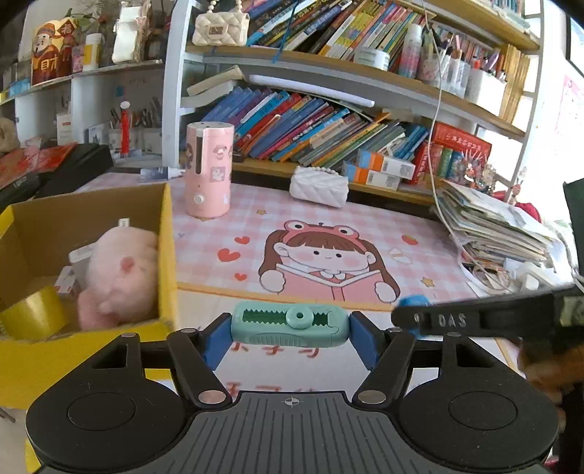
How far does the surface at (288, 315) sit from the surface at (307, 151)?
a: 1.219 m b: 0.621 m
b
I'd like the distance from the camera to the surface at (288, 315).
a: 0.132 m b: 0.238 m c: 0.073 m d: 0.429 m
a
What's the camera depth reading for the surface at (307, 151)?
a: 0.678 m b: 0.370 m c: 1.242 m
a
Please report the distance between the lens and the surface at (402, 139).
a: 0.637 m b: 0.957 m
a
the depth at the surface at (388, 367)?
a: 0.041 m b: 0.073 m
b
